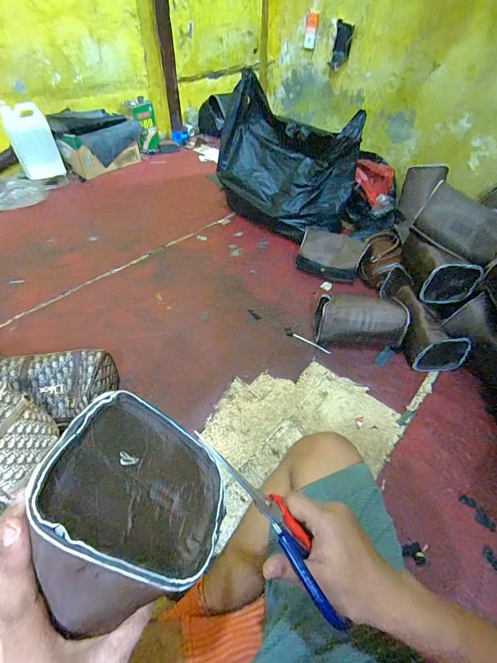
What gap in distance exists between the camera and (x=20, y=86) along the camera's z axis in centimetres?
168.6

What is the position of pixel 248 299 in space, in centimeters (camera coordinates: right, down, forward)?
(-0.1, -10.8, 105.2)

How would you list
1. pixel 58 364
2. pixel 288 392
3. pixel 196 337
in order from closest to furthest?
1. pixel 58 364
2. pixel 288 392
3. pixel 196 337

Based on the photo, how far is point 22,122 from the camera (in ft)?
5.530

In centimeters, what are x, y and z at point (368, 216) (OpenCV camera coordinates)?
(56.1, -53.6, 146.5)

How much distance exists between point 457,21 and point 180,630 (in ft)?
6.354

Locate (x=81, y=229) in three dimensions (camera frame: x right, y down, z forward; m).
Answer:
(-0.759, -0.464, 1.421)

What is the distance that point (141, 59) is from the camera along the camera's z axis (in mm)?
2145

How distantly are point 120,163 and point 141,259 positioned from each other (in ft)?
3.883

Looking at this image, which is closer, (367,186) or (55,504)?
(55,504)

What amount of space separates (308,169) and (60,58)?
1.657 meters

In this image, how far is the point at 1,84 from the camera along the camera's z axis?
5.329 feet

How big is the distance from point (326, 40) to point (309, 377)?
152.0 cm

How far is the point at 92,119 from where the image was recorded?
2033 mm

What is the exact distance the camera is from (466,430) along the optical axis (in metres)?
0.739

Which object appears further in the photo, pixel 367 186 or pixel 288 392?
pixel 367 186

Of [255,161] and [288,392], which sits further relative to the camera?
[255,161]

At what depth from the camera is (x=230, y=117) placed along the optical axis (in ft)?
4.667

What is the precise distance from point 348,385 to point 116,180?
6.034ft

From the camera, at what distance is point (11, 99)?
1.674 m

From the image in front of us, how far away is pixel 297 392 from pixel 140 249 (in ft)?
3.025

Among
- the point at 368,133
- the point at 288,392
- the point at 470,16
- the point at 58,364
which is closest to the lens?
the point at 58,364

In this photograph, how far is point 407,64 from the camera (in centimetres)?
122.1
